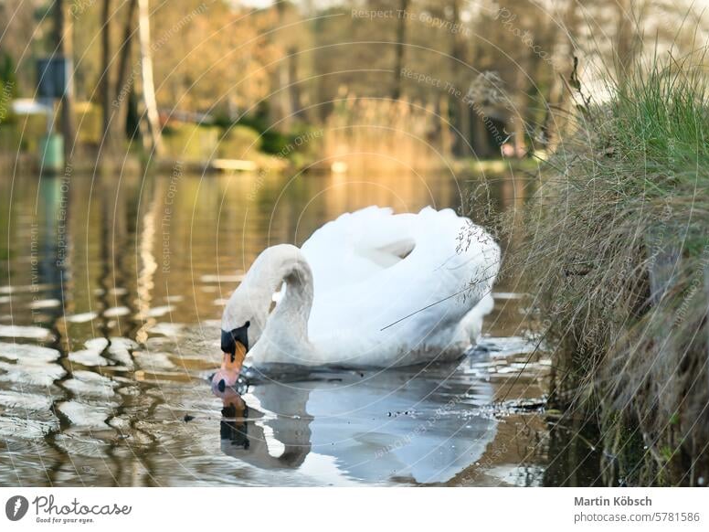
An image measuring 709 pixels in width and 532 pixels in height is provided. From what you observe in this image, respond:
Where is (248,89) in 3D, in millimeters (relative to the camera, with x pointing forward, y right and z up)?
(42338, -3694, 6189)

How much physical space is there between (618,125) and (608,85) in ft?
1.18

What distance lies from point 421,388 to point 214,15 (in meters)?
36.6

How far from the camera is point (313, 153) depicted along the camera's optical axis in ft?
99.9

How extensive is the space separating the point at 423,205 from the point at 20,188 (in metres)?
8.77

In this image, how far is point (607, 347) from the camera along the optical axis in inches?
163

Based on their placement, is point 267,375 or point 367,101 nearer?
point 267,375

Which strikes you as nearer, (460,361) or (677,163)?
(677,163)

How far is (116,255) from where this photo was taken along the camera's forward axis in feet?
36.2

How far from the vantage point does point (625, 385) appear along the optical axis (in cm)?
401

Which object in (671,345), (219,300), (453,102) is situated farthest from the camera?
(453,102)

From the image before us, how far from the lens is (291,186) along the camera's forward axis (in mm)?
25279

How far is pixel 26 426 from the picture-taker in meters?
4.77

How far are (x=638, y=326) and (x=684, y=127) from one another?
2.66 feet

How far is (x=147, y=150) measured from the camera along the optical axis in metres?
31.9

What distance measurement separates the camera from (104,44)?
1118 inches

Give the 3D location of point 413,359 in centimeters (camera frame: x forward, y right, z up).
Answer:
(631, 31, -49)

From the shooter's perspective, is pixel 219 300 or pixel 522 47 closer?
pixel 219 300

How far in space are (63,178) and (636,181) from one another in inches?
983

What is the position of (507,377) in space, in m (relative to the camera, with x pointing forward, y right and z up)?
(5.94, 0.75, -0.54)

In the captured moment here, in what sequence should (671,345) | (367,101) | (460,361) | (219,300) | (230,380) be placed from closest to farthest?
(671,345), (230,380), (460,361), (219,300), (367,101)

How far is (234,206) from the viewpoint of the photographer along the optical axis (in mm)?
17888

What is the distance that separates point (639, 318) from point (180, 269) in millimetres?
6436
